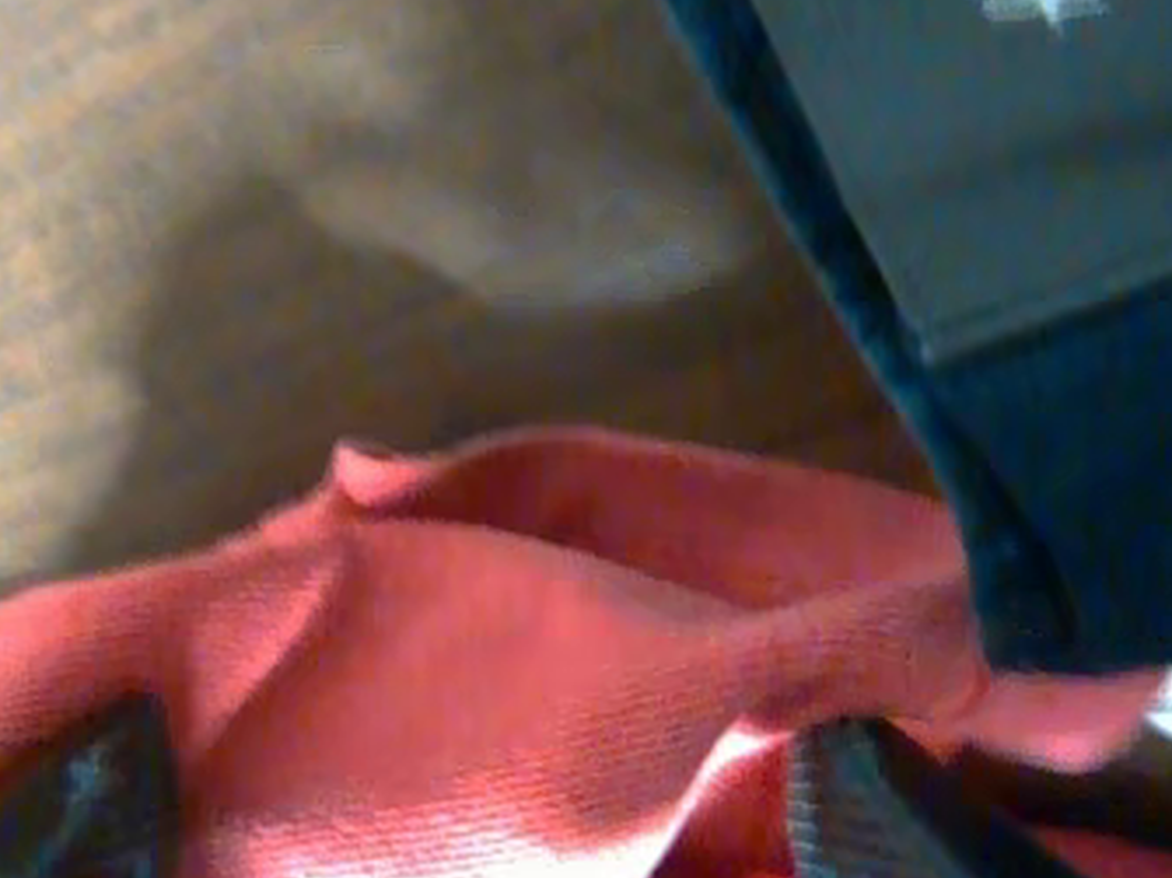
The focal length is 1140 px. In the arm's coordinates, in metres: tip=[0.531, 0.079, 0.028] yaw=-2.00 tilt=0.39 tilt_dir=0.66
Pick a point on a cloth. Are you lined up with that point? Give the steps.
Cloth: at (491, 673)
Going straight down, the gripper lands at: (474, 779)
Offset right in the image ≈ -0.002 m
Offset up in the image ≈ 0.005 m
Image right, in the arm's axes = (cos(yaw), sin(yaw)) = (cos(-2.00), sin(-2.00)) = (-0.416, -0.909)
Image up, in the arm's axes = (-sin(yaw), cos(yaw)) = (0.909, -0.416)
Move = offset right * image right + offset up * image up = -0.002 * (-0.416, -0.909) + 0.005 * (0.909, -0.416) = (0.005, 0.000) m
New position = tip + move = (0.531, 0.079) + (0.005, 0.000) = (0.536, 0.079) m
Length of the move = sqrt(0.005^2 + 0.000^2) = 0.005 m
Lined up (within 0.02 m)? 0.005 < 0.02, so yes
